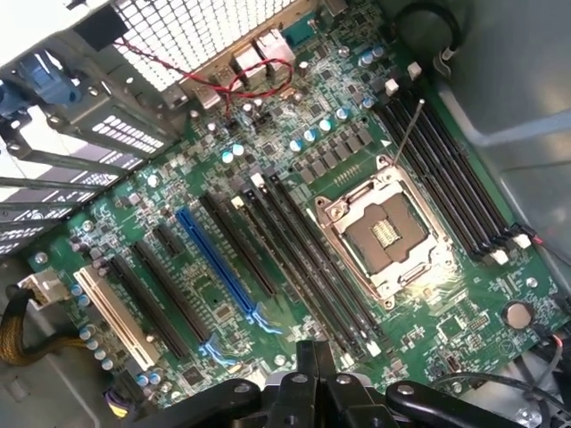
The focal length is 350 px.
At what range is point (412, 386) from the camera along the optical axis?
0.309 ft

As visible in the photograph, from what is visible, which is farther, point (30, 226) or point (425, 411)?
point (30, 226)

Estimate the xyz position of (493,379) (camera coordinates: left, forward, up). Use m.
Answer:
(-0.146, 0.243, -0.113)

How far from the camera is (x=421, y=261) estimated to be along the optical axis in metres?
0.267

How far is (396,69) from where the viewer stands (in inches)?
10.23

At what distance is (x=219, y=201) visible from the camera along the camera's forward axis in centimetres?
26.1

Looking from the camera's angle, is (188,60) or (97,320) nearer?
(188,60)

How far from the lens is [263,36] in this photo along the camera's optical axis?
0.227 m

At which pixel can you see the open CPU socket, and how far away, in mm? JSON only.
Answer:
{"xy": [384, 234], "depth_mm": 266}

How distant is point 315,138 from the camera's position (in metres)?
0.255

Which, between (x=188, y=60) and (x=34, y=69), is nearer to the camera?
(x=34, y=69)

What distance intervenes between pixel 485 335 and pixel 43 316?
1.088 ft

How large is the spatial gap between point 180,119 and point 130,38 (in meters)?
0.097

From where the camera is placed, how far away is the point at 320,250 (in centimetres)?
26.0

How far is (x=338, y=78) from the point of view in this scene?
0.261m

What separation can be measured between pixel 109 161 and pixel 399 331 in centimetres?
23.9

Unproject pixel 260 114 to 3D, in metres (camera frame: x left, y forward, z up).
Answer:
(0.018, 0.260, 0.077)

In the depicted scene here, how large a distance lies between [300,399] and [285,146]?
0.201 m
